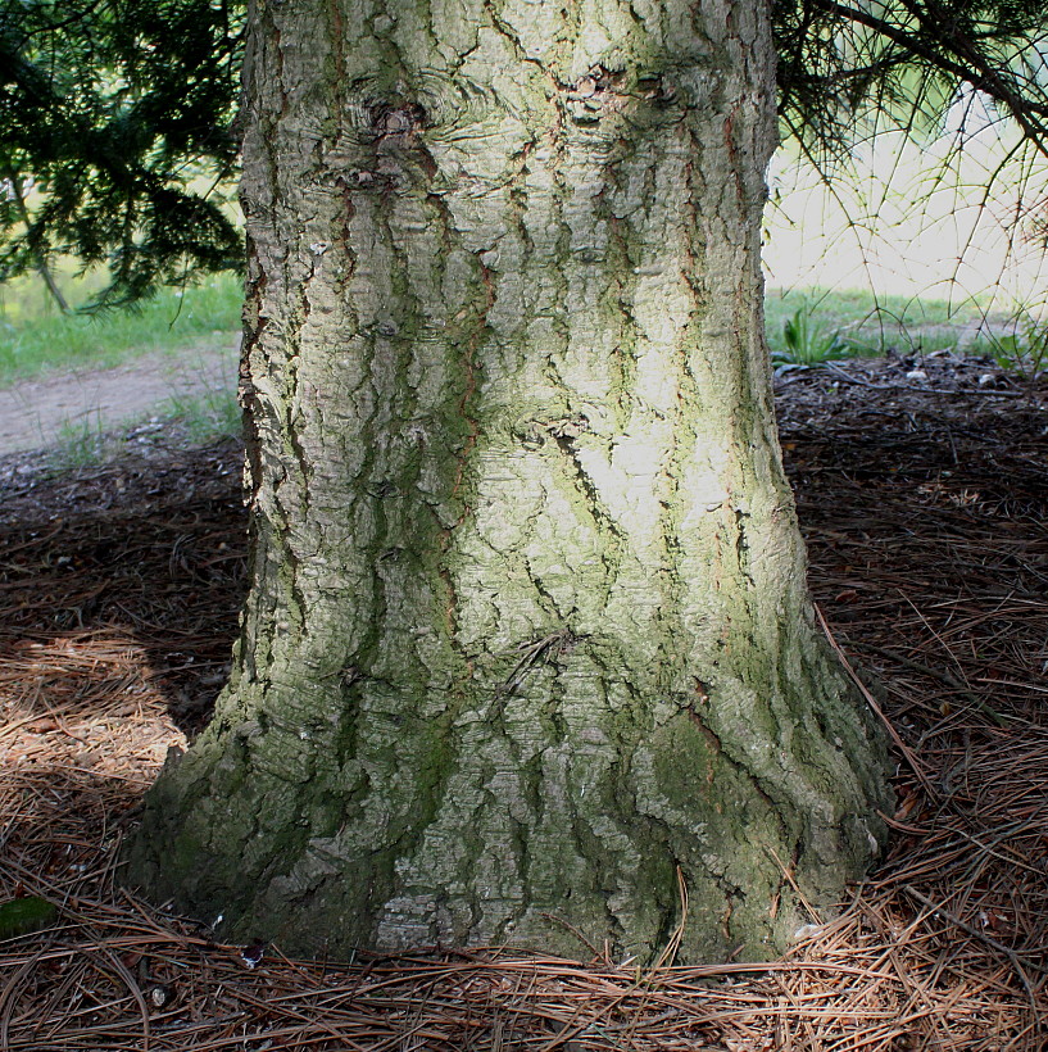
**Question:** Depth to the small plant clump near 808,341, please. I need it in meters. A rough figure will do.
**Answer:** The small plant clump near 808,341 sits about 5.00 m away.

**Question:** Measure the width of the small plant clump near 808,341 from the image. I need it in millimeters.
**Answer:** Maybe 260 mm.

